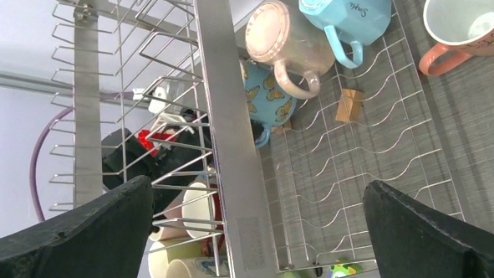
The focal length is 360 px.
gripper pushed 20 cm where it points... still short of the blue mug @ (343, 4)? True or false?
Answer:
true
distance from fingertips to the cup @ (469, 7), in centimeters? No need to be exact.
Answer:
Looks like 40 cm.
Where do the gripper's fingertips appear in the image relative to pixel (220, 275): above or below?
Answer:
In the image, the gripper's fingertips are above pixel (220, 275).
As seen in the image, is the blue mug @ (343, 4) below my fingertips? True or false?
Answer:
False.
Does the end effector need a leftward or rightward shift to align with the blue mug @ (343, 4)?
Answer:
Right for the blue mug @ (343, 4).
